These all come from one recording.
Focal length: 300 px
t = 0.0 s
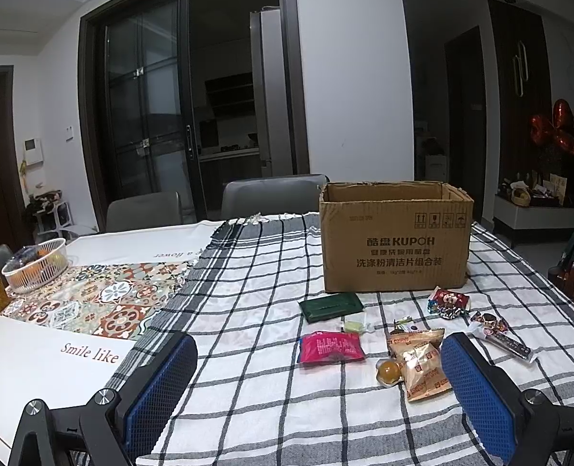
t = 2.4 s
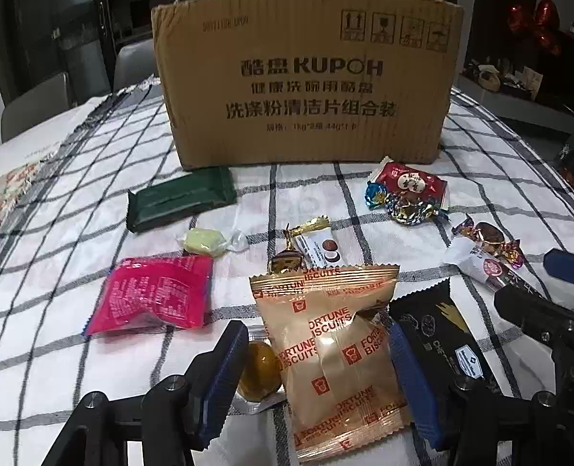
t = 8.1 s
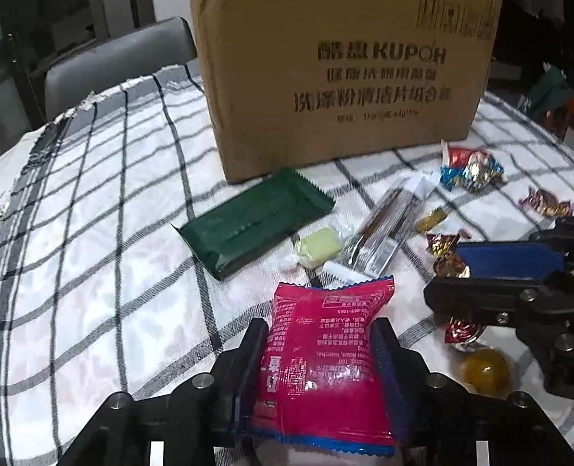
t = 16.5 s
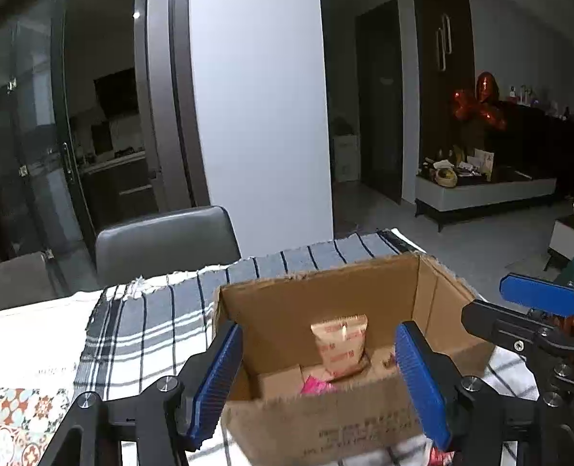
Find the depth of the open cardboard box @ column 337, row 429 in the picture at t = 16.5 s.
8 inches
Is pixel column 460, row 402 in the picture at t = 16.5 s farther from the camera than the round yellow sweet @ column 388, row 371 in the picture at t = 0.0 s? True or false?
false
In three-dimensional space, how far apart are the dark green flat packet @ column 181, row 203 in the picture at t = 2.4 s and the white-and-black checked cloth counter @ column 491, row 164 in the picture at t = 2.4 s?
12 inches
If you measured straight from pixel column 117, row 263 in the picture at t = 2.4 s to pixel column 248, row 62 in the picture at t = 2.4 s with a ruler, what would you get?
7 inches
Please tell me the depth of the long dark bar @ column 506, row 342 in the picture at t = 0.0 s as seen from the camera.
11 inches
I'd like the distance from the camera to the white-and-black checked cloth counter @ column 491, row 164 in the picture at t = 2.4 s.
10 inches
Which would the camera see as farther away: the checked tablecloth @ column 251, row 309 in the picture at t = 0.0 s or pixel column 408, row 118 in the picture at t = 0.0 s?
pixel column 408, row 118 in the picture at t = 0.0 s
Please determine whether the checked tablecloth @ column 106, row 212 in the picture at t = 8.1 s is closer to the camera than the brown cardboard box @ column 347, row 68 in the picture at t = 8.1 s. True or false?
false
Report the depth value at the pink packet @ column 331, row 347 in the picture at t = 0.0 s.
13 inches
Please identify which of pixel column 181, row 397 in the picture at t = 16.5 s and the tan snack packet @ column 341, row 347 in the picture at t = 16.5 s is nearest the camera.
pixel column 181, row 397 in the picture at t = 16.5 s
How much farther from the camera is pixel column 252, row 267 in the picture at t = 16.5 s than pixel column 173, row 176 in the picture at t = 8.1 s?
15 inches
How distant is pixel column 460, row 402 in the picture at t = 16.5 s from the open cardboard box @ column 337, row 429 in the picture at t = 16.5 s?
7 inches
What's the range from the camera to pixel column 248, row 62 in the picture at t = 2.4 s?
7 inches
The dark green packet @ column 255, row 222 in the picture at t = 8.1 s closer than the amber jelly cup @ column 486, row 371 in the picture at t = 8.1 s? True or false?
false
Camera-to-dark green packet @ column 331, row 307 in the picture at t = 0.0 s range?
16 inches
